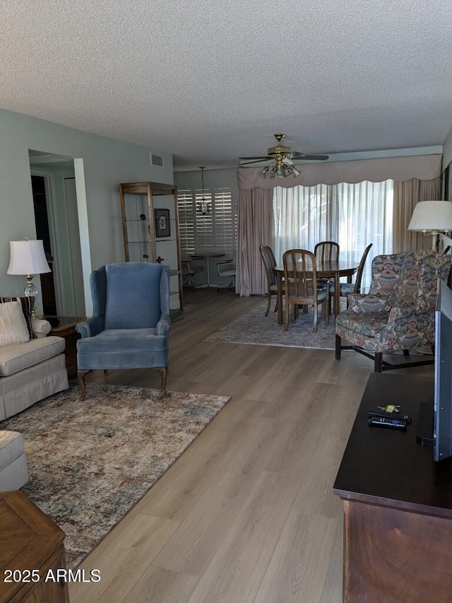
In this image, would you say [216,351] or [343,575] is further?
[216,351]

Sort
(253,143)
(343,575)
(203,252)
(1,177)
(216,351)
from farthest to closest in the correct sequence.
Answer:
(203,252) > (253,143) > (216,351) > (1,177) > (343,575)

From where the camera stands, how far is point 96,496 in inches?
95.4

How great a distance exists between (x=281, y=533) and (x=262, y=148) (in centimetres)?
595

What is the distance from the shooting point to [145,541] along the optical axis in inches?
81.9

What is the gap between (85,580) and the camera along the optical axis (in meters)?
1.87

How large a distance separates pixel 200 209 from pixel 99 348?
6.44 metres

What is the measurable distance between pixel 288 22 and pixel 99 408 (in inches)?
113

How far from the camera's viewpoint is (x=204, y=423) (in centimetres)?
327

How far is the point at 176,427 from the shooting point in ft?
10.6

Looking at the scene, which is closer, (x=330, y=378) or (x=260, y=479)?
(x=260, y=479)

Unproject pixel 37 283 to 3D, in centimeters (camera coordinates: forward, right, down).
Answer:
(468, -187, -18)

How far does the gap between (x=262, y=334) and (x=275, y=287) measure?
119cm

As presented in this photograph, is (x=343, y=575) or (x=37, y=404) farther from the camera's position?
(x=37, y=404)

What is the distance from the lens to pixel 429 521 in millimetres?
1253

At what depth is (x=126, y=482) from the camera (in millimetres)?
2549

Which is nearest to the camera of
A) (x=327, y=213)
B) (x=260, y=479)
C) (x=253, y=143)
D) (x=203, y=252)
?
(x=260, y=479)

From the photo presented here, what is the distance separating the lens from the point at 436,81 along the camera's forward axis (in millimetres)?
3746

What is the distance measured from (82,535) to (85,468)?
0.61 meters

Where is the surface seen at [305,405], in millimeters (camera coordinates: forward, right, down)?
(3539, 597, 780)

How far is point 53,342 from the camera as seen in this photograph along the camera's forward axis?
3869 millimetres

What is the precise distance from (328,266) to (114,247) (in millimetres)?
2864

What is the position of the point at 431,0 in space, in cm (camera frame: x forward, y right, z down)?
(234, 102, -150)
